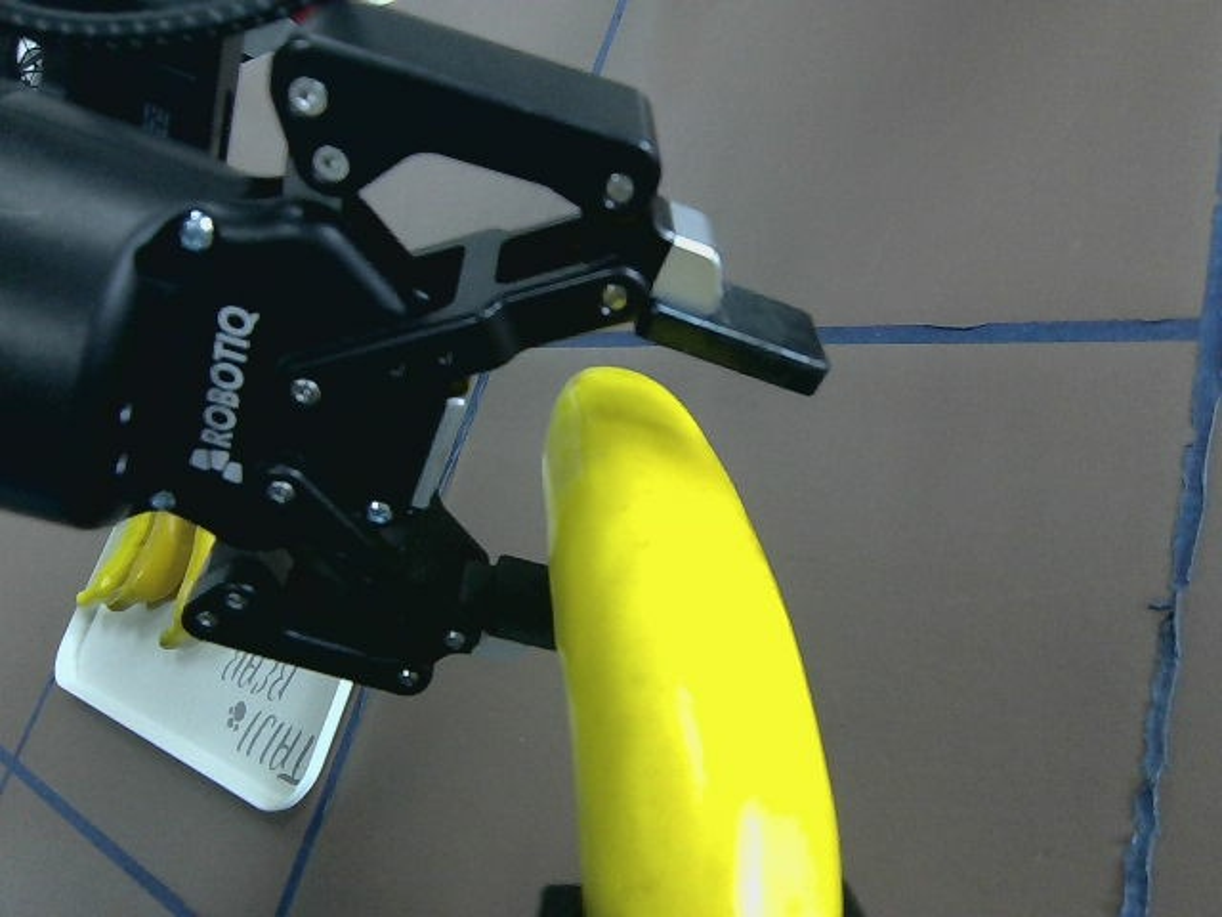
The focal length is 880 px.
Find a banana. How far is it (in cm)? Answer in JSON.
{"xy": [707, 810], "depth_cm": 11.2}
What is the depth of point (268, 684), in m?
0.58
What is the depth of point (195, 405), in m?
0.17
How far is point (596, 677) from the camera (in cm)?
13.3
